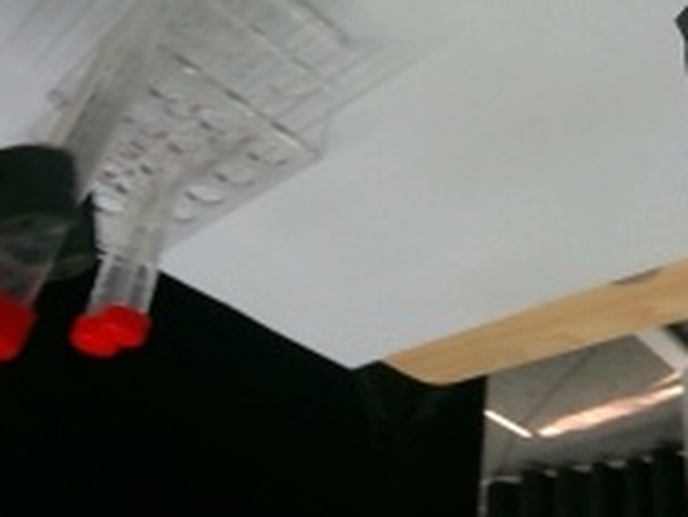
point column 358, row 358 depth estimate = 65cm
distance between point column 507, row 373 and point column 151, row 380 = 111cm
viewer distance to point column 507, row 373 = 204cm
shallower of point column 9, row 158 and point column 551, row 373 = Point column 9, row 158
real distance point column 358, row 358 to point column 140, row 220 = 31cm
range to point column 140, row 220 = 38cm
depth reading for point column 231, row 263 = 55cm
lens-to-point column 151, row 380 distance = 120cm
